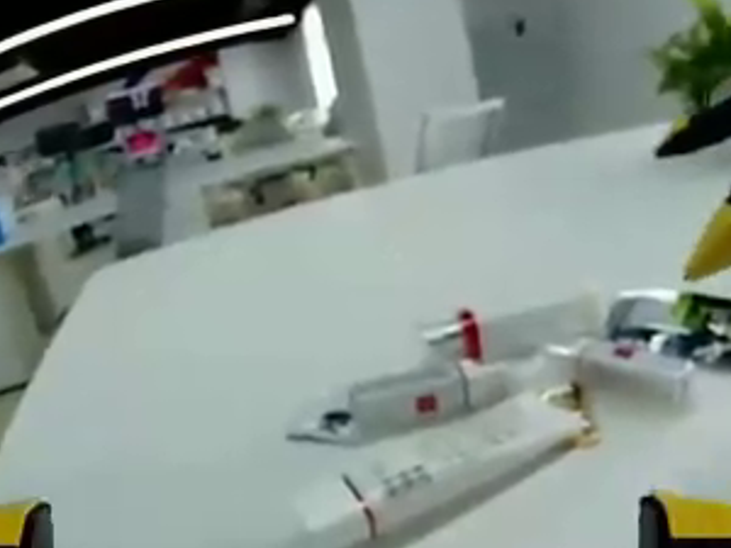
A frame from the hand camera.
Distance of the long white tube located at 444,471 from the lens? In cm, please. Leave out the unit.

26.9

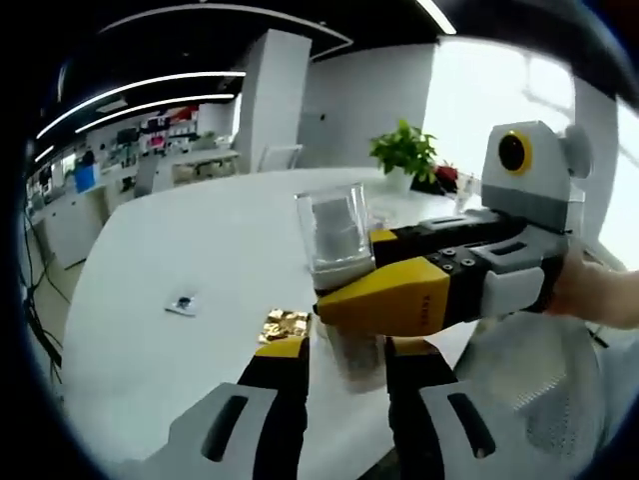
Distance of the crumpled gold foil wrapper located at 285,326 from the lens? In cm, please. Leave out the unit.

26.2

